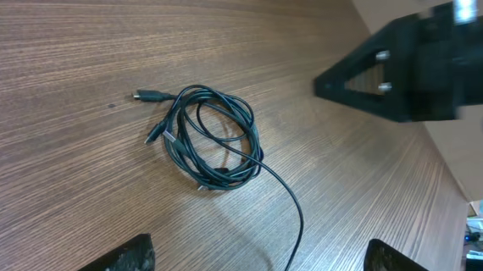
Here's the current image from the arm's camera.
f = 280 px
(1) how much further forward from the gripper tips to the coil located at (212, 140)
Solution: around 0.222m
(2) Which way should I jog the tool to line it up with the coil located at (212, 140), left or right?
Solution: left
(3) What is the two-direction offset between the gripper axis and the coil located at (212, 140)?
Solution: 0.059m left, 0.055m down
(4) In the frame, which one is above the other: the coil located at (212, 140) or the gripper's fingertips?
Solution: the coil located at (212, 140)
